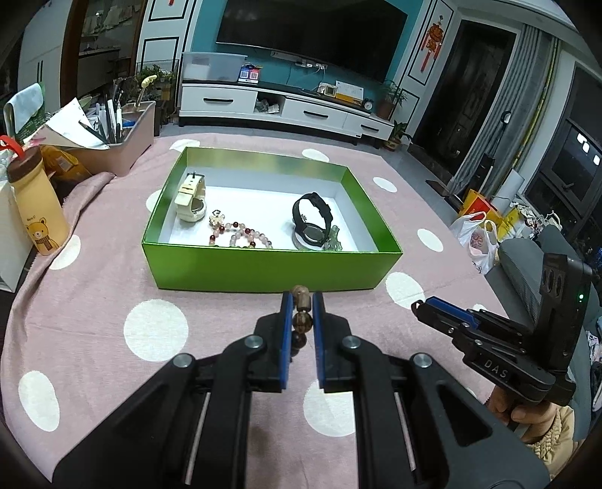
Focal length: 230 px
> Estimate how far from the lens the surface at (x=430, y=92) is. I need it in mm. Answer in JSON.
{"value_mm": 2112}
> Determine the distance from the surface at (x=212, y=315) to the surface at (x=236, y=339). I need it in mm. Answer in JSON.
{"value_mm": 35}
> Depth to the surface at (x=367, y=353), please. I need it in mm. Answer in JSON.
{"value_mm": 72}
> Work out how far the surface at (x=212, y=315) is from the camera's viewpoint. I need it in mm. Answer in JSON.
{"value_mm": 216}
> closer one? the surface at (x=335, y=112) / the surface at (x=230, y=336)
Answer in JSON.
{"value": "surface at (x=230, y=336)"}
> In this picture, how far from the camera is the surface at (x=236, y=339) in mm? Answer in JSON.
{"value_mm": 207}
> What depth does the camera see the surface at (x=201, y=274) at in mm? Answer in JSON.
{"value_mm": 209}
